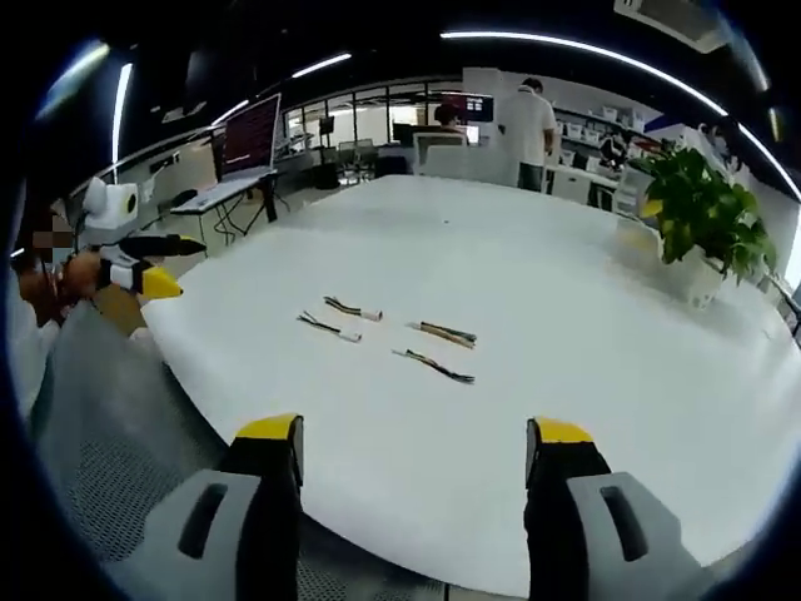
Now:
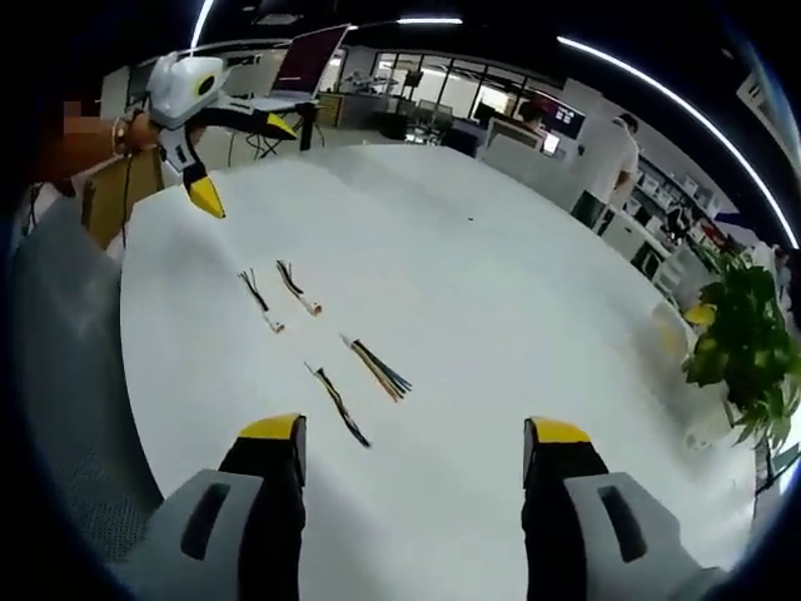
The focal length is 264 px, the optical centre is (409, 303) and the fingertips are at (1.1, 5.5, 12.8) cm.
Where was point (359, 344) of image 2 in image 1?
[425, 324]
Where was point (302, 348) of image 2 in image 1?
[384, 344]
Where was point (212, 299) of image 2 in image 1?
[285, 342]
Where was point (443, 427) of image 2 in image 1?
[514, 351]
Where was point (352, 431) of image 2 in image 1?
[453, 377]
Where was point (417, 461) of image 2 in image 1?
[510, 378]
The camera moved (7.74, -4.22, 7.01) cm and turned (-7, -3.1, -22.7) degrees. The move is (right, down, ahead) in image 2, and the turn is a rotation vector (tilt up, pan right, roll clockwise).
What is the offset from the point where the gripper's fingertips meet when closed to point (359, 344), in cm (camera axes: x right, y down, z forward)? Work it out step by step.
Match in image 1: (425, 324)
Lens distortion: small
With the camera's turn undone = (425, 324) rotated by (7, 3.1, 22.7) degrees = (436, 300)
Disparity in x = 436 - 359 = 77 px
Pixels from centre = 436 - 409 = 27 px
Depth = (focal length * move right - pixels from centre * move ahead) / disparity = (264 * 7.74 - 27 * 7.01) / 77 = (2043.36 - 189.27) / 77 = 1854.09 / 77 = 24.1 cm
Right of the camera ~ -4.7 cm
Down from the camera ~ 3.7 cm
Offset = (right, down, depth) - fingertips = (-4.7, 3.7, 24.1) - (1.1, 5.5, 12.8) = (-5.8, -1.8, 11.3) cm
Between the fingers? no
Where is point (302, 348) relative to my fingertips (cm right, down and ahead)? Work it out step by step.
Match in image 1: (384, 344)
Lens distortion: too large to triangulate
Depth by eye ~ 22.4 cm
Right of the camera ~ -9.8 cm
Down from the camera ~ 4.1 cm
Offset = (right, down, depth) - fingertips = (-9.8, 4.1, 22.4) - (1.1, 5.5, 12.8) = (-10.9, -1.4, 9.6) cm
Between the fingers? no
